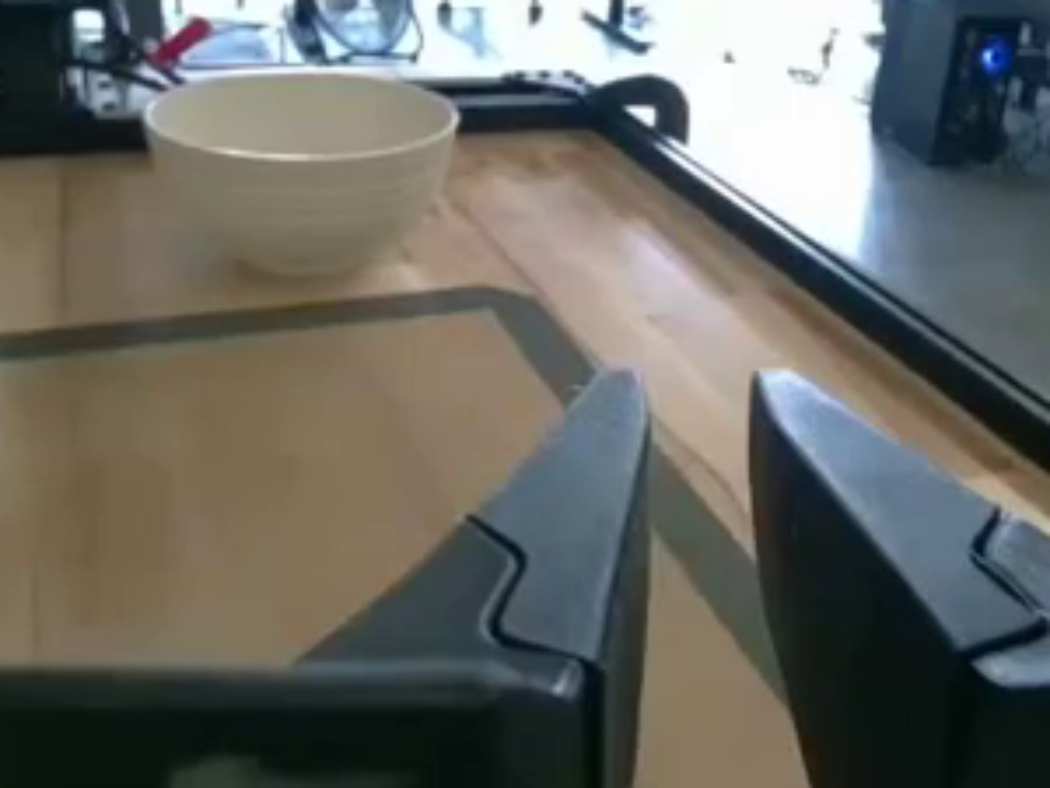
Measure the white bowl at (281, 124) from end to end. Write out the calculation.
Actual size ≈ 12.9 cm
Edge pixels: (162, 175), (442, 175)
Size in pixels = 442 − 162 = 280 px
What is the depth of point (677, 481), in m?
0.420
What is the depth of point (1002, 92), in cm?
350.3
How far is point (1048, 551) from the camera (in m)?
0.069
